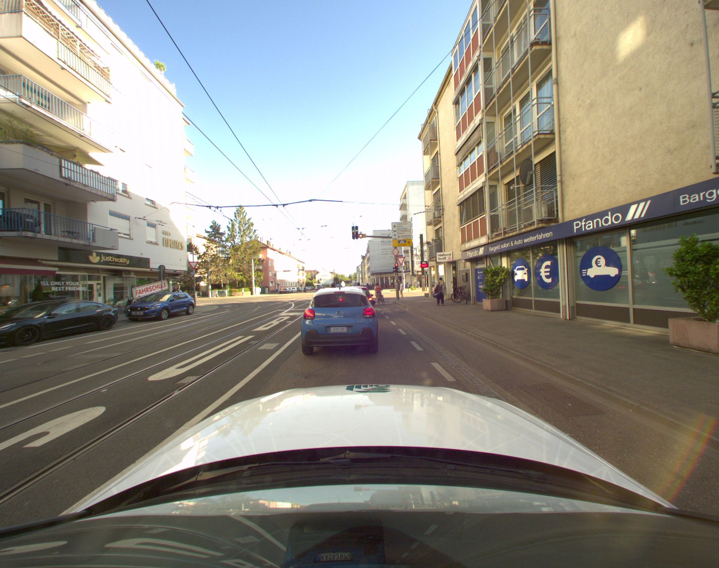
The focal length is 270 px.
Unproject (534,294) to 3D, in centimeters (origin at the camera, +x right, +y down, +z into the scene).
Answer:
(626, 44, 987)

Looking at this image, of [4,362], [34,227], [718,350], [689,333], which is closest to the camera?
[718,350]

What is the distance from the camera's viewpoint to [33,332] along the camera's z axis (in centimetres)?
932

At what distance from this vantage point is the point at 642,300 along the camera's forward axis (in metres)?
6.23

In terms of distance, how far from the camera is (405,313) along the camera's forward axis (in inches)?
539

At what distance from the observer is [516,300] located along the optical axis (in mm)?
10967

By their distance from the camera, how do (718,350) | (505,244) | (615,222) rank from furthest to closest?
(505,244) → (615,222) → (718,350)

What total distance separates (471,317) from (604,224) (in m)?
4.71

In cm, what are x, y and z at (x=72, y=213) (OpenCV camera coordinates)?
(-1652, -385, 1522)

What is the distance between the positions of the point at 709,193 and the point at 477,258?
9754mm

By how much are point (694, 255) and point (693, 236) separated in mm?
534

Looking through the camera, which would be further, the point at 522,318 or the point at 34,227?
the point at 34,227

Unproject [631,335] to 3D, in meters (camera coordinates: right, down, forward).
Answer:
(5.72, 1.12, 5.77)

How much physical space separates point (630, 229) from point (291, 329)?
10757mm

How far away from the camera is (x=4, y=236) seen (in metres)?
11.1

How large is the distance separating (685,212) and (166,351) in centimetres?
1157

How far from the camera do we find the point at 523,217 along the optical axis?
9409mm

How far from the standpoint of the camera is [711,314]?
4910 millimetres

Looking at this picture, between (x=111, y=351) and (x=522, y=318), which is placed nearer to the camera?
(x=111, y=351)

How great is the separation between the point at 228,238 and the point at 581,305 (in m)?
61.0

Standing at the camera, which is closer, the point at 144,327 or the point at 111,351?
the point at 111,351

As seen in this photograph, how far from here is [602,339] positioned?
5.65 m

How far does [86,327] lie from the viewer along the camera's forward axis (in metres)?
11.1
